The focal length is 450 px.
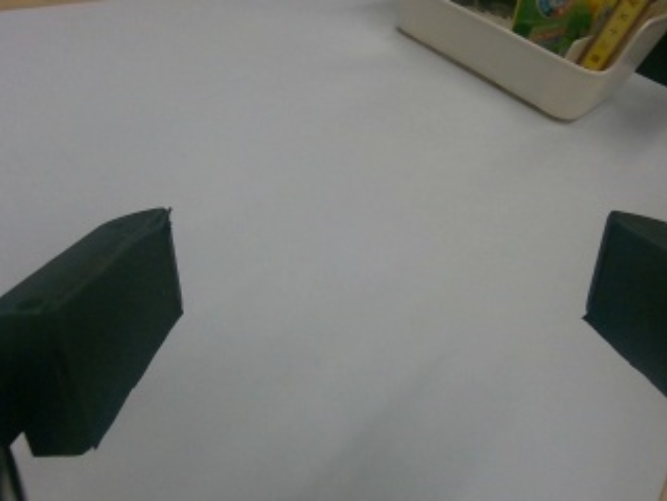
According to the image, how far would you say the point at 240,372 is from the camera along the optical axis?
187mm

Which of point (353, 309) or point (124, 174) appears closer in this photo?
point (353, 309)

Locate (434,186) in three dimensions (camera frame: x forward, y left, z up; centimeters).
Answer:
(29.8, -6.7, 4.2)

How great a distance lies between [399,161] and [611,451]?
20.6cm

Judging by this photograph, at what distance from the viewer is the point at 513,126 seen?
1.230 ft

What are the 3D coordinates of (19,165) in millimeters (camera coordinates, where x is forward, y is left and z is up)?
(246, 166, 45)

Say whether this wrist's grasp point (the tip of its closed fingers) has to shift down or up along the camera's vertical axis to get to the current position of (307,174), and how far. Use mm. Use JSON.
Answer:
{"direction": "up", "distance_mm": 43}

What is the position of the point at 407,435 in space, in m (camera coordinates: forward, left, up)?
(0.180, -0.030, -0.074)

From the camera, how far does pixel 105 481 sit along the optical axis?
0.499 feet

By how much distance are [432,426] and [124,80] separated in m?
0.298

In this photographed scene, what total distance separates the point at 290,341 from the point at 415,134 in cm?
20.4

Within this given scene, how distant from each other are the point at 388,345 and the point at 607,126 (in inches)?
13.65

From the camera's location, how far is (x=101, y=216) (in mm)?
232

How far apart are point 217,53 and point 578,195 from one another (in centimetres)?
30.2

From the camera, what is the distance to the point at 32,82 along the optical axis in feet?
0.982

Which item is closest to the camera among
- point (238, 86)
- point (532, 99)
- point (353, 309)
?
point (353, 309)

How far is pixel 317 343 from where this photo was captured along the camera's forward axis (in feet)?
0.664

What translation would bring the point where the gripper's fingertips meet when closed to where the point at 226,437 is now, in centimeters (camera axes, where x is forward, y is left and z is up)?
(6.1, 4.9, -7.3)

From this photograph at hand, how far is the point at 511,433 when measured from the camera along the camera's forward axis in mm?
187

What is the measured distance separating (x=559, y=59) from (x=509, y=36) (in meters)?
0.048

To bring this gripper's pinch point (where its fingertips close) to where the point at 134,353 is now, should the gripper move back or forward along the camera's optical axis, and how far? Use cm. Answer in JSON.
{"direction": "back", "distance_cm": 3.2}

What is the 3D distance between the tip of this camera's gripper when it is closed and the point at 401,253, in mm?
145

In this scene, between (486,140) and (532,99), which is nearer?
(486,140)

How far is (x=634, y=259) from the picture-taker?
77 millimetres

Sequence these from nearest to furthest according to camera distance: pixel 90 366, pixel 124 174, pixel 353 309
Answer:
pixel 90 366 → pixel 353 309 → pixel 124 174

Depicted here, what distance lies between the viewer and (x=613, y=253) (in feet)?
0.266

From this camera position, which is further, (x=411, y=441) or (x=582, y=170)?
(x=582, y=170)
